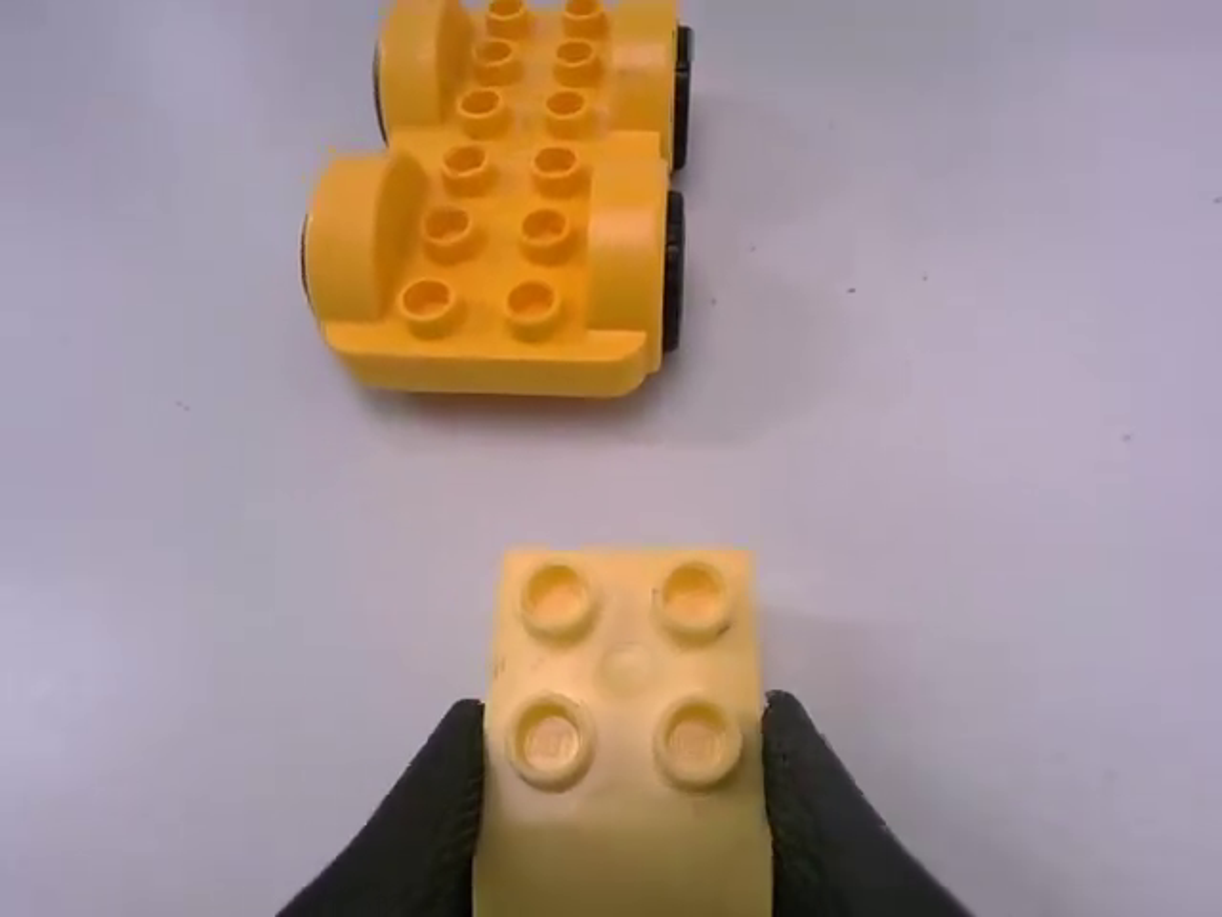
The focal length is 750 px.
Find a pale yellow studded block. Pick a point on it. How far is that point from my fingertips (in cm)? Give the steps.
Where the fingertips would meet: pixel (618, 742), depth ≈ 9.5 cm
Pale yellow studded block: pixel (625, 698), depth ≈ 8.5 cm
Forward = object depth - fingertip depth = 8.5 - 9.5 = -1.0 cm
Right of the fingertips ≈ 0.1 cm
Down from the fingertips ≈ -0.9 cm
Distance = sqrt(forward^2 + right^2 + down^2) = sqrt((-1.0)^2 + 0.1^2 + (-0.9)^2) = 1.3 cm
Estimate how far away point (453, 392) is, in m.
0.135
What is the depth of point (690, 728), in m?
0.083
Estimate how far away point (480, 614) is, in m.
0.114
